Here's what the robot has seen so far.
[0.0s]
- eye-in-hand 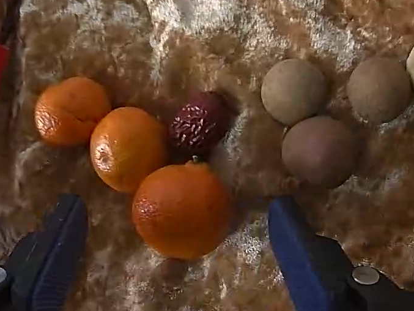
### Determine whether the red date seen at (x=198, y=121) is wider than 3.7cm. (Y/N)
N.

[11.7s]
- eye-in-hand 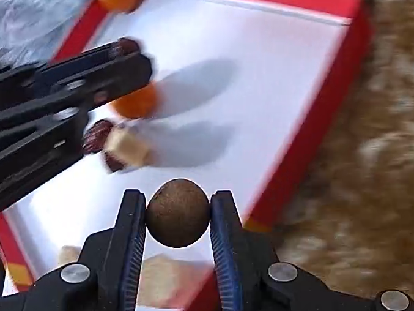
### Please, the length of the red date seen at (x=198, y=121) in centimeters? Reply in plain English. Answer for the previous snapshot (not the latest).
At full length, the red date seen at (x=198, y=121) measures close to 2.7cm.

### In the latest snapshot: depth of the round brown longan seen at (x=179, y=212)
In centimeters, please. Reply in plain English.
The camera is separated from the round brown longan seen at (x=179, y=212) by 11.4cm.

